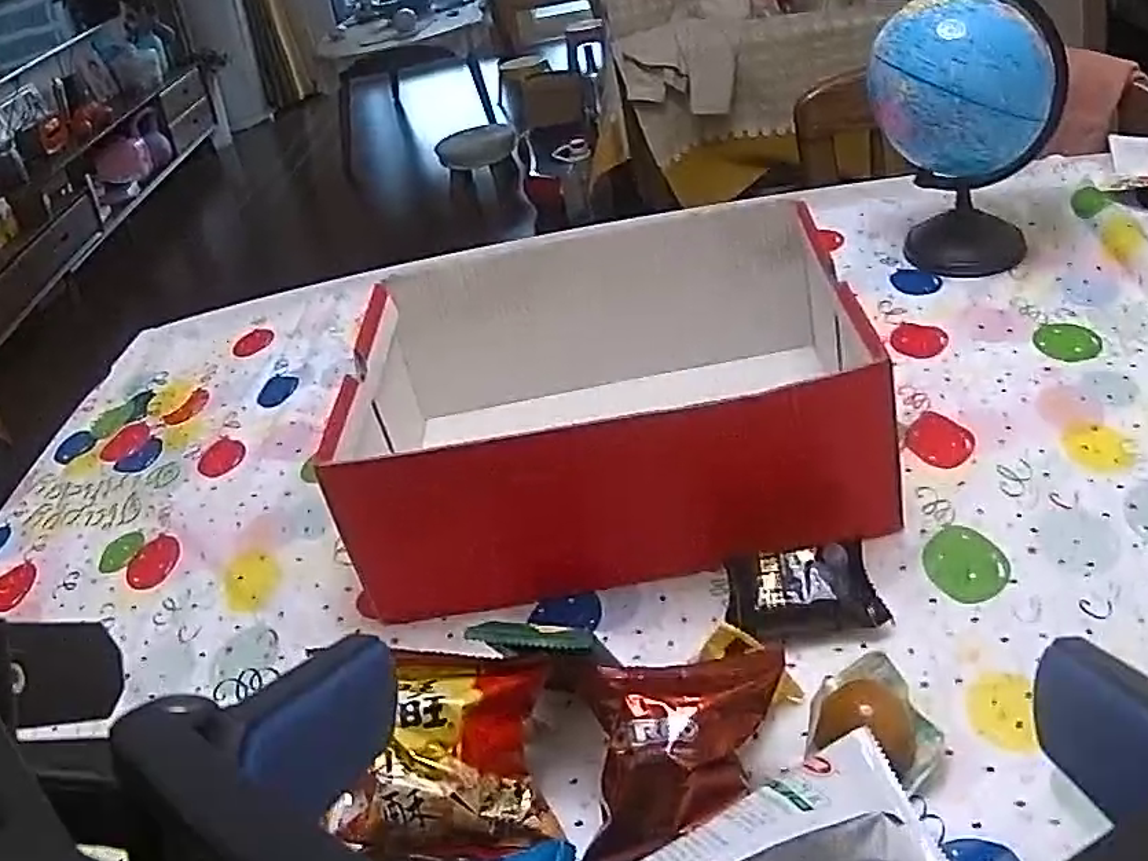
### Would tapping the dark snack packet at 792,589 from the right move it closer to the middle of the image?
yes

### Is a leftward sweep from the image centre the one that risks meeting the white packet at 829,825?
no

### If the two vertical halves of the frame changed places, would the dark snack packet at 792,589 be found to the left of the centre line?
yes

